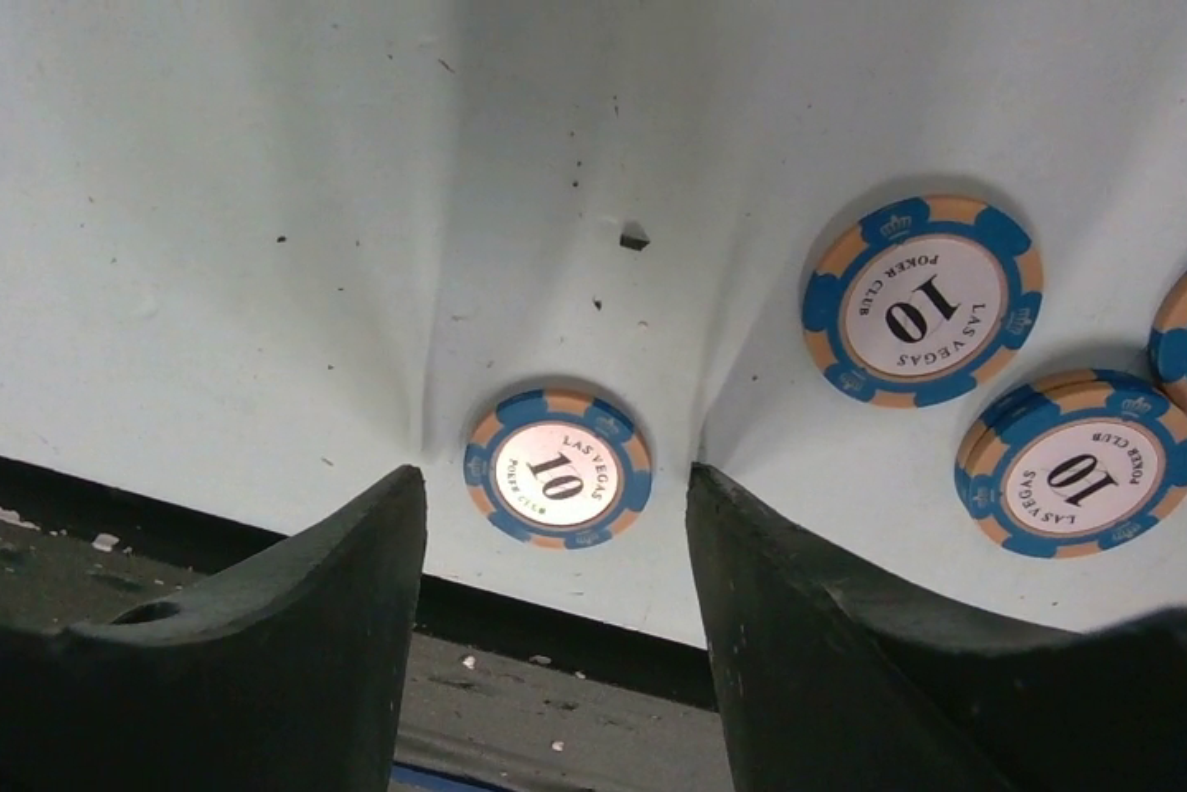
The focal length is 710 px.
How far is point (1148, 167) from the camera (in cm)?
11.2
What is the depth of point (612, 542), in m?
0.16
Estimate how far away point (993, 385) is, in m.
0.13
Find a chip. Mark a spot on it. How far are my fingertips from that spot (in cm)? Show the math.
Where the fingertips would meet: at (555, 480), depth ≈ 14.9 cm
Chip: at (924, 292), depth ≈ 12.4 cm
Ahead = object depth − fingertip depth = 12.4 − 14.9 = -2.5 cm
Right of the fingertips ≈ 6.5 cm
Down from the fingertips ≈ -3.6 cm
Total distance = √(ahead² + right² + down²) = √((-2.5)² + 6.5² + (-3.6)²) = 7.8 cm
